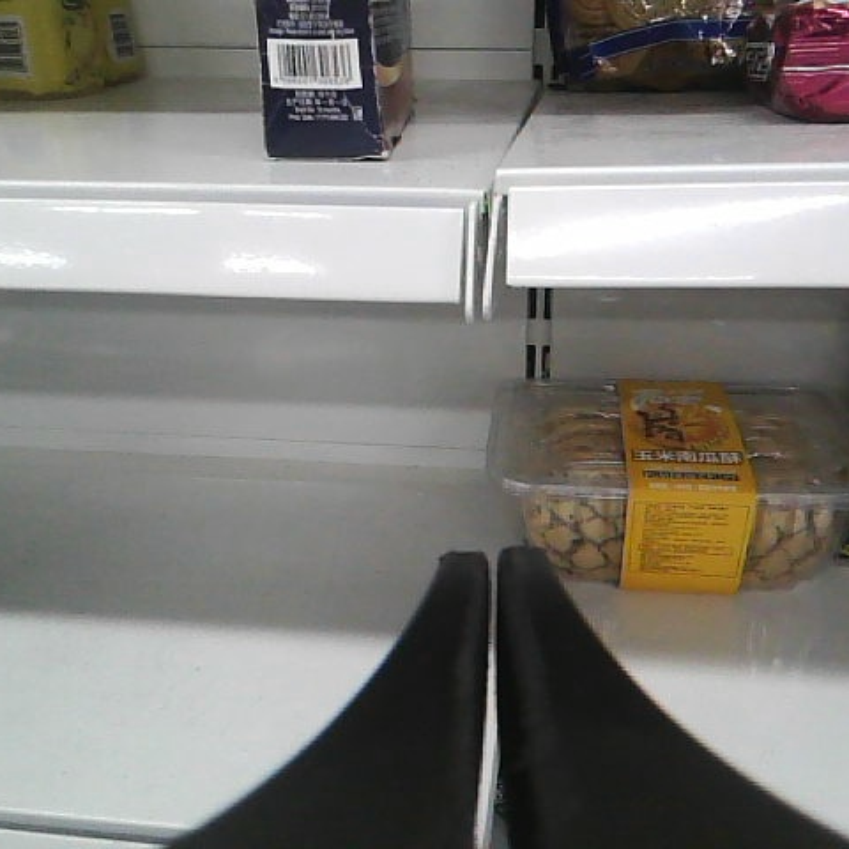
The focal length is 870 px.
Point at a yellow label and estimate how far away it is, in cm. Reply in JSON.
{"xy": [683, 487], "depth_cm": 51.6}
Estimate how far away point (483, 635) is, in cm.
9.5
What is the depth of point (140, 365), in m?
0.699
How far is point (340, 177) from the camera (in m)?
0.294
